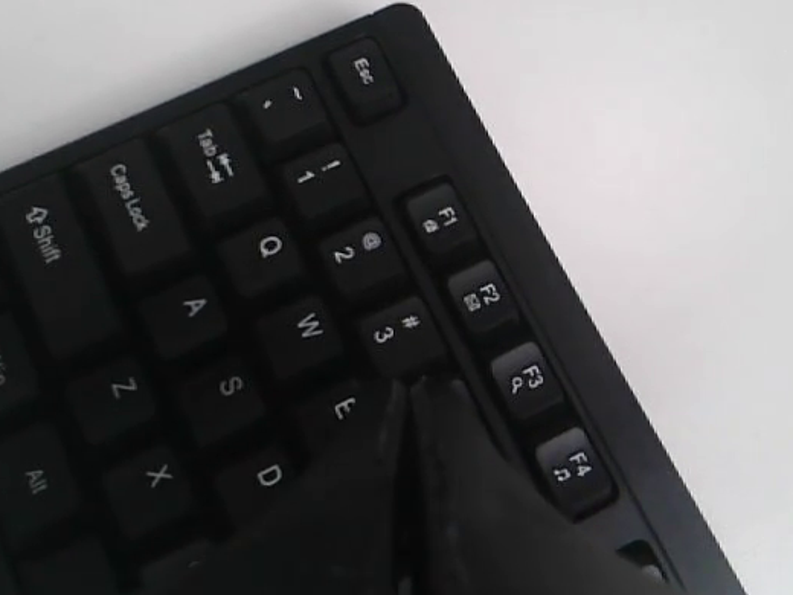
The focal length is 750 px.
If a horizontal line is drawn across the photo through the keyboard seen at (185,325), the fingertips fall below it.
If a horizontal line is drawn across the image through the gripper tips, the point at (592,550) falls below it.
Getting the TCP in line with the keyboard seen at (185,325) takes 1.8 inches to the left and 0.3 inches up.
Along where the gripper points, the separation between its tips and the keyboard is 1.6 inches.
